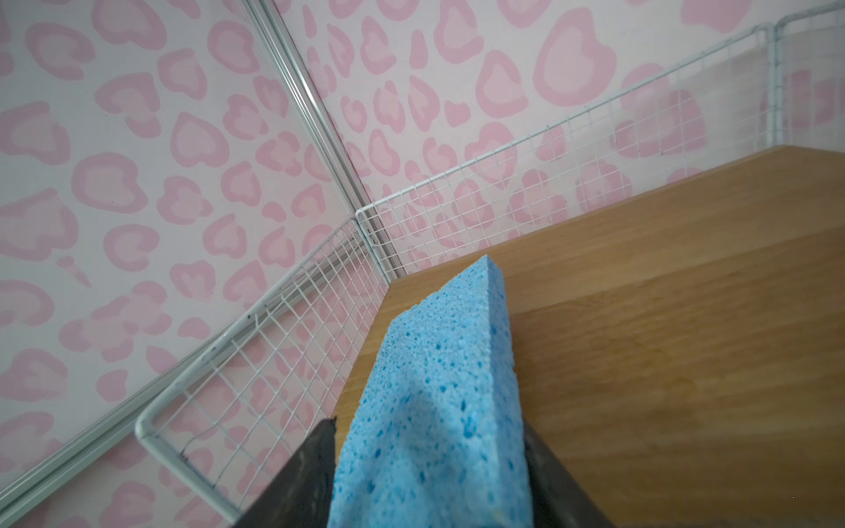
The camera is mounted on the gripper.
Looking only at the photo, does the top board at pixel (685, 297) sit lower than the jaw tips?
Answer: No
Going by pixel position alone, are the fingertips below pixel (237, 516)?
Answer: No
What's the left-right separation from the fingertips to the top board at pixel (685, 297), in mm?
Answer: Right by 116 mm
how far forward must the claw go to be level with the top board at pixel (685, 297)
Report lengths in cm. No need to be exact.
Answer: Approximately 5 cm
